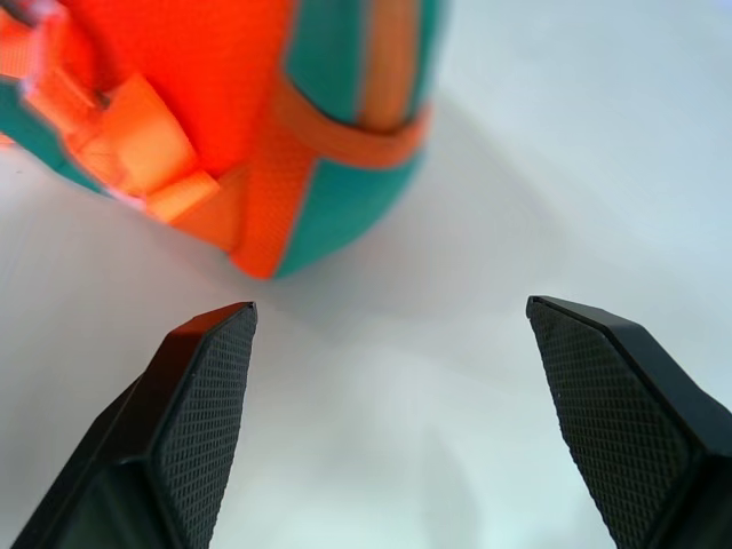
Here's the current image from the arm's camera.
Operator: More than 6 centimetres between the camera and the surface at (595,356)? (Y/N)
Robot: Y.
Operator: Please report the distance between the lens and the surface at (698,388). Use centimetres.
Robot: 6.4
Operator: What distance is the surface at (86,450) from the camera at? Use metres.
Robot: 0.058
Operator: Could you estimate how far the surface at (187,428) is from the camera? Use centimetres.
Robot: 6.4
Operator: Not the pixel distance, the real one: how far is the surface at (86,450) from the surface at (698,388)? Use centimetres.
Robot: 8.5
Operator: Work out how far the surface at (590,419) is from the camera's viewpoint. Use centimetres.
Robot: 7.8
